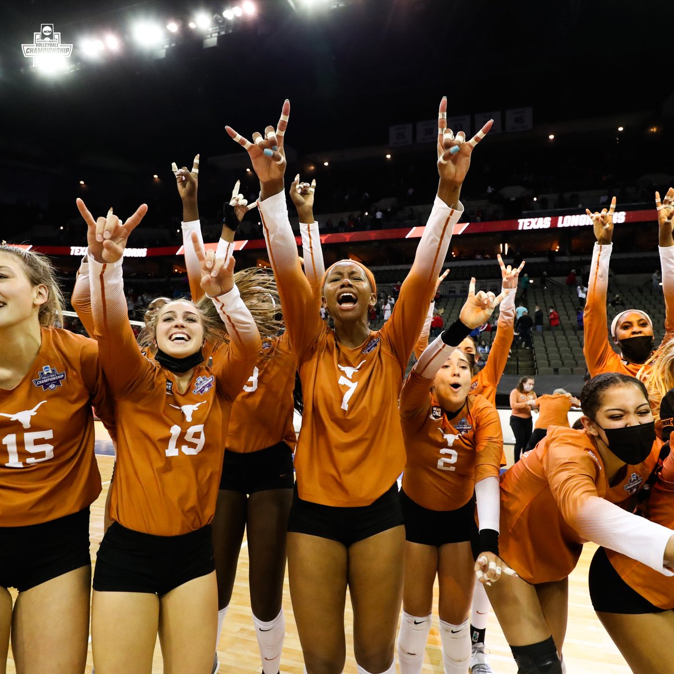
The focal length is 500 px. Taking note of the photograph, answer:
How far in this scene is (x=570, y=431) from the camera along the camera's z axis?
2047 mm

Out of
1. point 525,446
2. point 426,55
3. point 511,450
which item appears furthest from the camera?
point 426,55

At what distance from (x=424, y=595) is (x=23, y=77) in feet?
66.3

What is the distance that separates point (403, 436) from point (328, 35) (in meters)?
17.1

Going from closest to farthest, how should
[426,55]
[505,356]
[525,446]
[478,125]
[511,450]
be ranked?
[505,356] < [525,446] < [511,450] < [426,55] < [478,125]

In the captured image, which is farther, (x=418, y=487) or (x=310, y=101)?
(x=310, y=101)

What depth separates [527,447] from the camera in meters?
7.13

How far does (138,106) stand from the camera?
20094mm

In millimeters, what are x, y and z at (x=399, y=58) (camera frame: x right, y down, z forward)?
(2251, -10004, 18125)

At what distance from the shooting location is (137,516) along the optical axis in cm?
178

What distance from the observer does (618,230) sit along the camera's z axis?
20.3m

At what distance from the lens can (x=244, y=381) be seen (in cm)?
204

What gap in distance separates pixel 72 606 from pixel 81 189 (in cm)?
2744

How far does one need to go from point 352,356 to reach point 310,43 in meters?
17.4

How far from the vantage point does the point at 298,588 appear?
1.90 meters

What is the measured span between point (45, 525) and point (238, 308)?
1011mm

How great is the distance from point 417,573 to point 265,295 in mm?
1651

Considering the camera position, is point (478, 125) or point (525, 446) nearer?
point (525, 446)

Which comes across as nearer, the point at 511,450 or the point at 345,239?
the point at 511,450

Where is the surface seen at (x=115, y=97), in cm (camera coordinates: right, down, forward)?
(-831, -899, 1892)

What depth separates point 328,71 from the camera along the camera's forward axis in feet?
61.4

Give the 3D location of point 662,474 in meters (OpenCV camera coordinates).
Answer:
(1.28, 0.54, 1.98)

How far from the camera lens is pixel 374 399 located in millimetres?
2012
